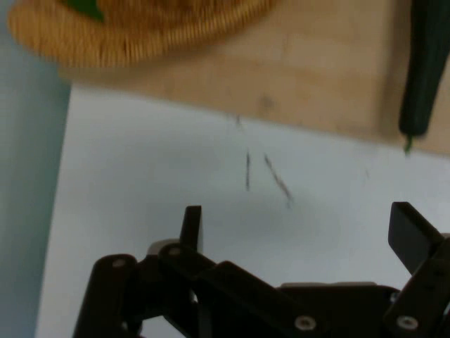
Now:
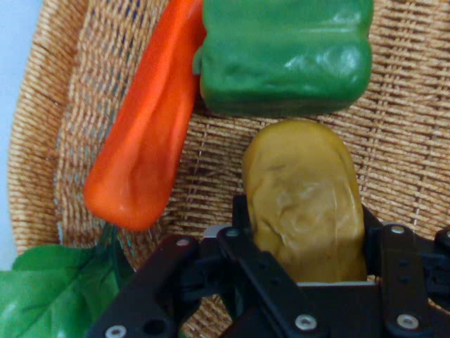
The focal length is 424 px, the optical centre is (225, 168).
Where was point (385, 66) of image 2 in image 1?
out of view
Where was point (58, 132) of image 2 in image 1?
out of view
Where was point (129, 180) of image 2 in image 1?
out of view
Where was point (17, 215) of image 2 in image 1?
out of view
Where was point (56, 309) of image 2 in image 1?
out of view
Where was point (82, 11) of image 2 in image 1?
out of view
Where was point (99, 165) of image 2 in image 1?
out of view
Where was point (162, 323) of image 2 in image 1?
on the gripper
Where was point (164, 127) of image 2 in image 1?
out of view
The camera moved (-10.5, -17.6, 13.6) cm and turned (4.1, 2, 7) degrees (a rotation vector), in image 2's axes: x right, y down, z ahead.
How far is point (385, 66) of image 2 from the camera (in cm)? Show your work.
In image 1: out of view, so can't triangulate
Depth by eye: about 23.5 cm
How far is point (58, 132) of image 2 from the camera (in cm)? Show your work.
In image 1: out of view, so can't triangulate
Depth by eye: about 22.0 cm
